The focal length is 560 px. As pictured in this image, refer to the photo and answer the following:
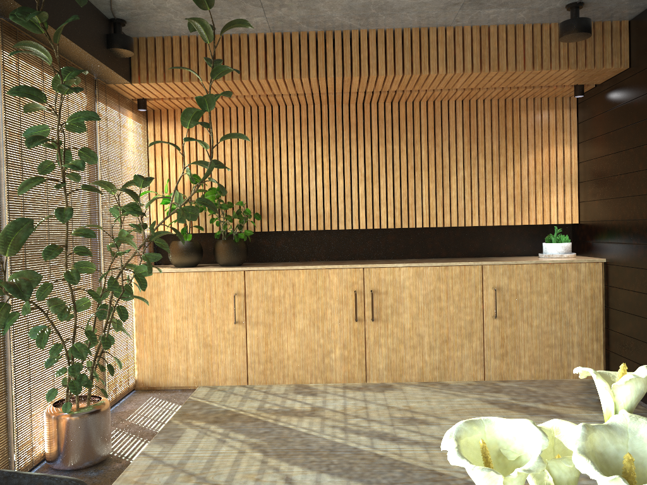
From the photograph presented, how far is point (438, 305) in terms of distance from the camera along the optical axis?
578cm

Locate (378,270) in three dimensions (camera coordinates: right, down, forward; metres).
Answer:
(0.56, 0.29, 5.79)

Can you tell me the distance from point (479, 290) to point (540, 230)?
1.37 meters

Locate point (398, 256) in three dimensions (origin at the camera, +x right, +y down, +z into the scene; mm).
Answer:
(880, 160, 6585)

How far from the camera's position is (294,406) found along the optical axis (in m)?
2.26

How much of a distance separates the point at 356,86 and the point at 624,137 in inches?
102

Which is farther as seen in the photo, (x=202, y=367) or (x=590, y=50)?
(x=202, y=367)

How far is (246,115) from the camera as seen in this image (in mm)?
6391

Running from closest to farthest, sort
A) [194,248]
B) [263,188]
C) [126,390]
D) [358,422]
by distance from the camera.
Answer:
[358,422], [126,390], [194,248], [263,188]

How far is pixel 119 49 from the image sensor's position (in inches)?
188

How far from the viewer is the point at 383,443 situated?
6.06 feet

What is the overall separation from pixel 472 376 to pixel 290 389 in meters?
3.77

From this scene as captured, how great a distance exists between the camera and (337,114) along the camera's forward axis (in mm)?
6365

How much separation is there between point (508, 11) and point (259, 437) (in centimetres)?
438

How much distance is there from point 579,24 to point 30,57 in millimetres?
4283

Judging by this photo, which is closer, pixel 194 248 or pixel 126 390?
pixel 126 390

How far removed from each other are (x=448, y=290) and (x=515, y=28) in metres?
2.60

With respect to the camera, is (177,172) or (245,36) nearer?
(245,36)

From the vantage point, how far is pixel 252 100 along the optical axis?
19.8 ft

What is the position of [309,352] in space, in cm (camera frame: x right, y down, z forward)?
(-14, 115, 582)

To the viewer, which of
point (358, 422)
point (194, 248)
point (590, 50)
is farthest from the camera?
point (194, 248)

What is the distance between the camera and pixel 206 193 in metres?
6.11

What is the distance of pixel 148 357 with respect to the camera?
587 centimetres
